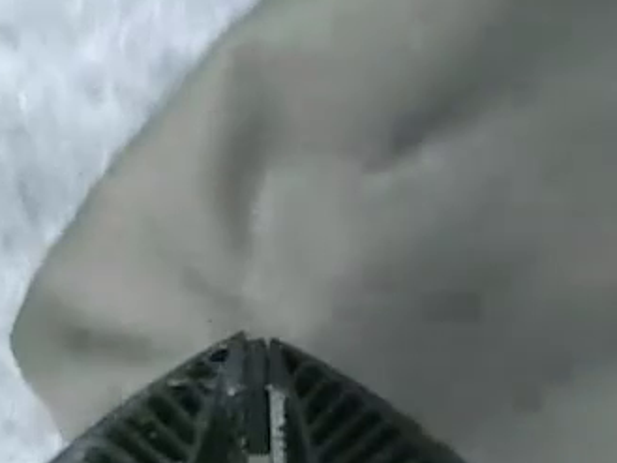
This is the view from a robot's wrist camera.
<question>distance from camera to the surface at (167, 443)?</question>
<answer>roughly 4.3 inches</answer>
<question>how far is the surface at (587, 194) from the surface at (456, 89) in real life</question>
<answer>roughly 1.2 inches</answer>
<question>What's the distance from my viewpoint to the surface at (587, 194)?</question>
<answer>roughly 5.7 inches</answer>
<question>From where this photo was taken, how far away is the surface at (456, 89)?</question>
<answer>roughly 5.4 inches</answer>
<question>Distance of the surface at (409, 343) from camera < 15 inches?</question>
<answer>yes</answer>
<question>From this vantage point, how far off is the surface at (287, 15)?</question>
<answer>roughly 5.2 inches</answer>
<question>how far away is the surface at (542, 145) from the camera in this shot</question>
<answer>roughly 5.6 inches</answer>
